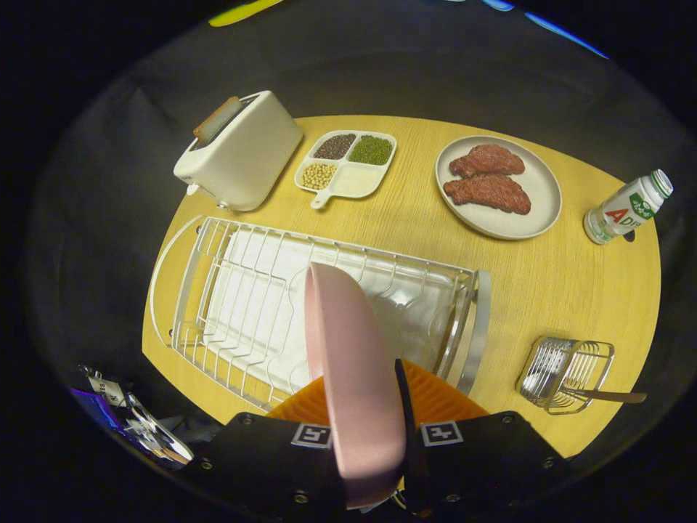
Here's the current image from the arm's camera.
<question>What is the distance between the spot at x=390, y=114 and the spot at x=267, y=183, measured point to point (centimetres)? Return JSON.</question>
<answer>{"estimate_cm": 31.4}</answer>
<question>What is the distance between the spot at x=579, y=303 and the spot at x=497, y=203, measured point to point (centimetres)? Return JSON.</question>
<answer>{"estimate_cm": 21.1}</answer>
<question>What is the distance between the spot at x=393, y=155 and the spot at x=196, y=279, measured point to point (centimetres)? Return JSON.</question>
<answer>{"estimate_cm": 45.2}</answer>
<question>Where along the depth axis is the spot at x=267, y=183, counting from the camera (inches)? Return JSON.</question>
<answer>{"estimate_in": 15.7}</answer>
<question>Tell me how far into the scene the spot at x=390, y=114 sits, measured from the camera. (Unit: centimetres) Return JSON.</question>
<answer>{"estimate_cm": 42.6}</answer>
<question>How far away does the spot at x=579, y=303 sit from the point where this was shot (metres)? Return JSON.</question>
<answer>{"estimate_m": 0.211}</answer>
